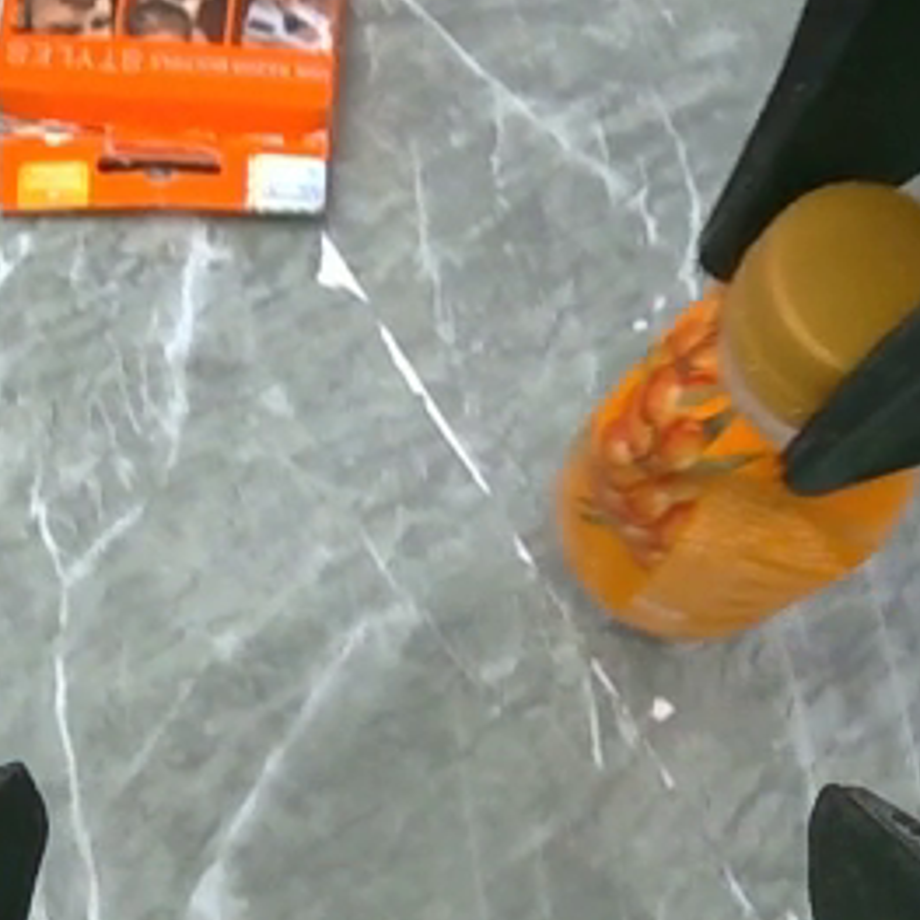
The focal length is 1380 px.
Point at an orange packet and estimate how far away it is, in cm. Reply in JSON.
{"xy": [166, 50], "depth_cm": 39.8}
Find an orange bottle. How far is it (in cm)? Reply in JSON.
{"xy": [694, 540], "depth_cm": 27.5}
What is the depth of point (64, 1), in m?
0.403
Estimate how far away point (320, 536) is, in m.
0.364
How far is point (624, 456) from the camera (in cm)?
26.9
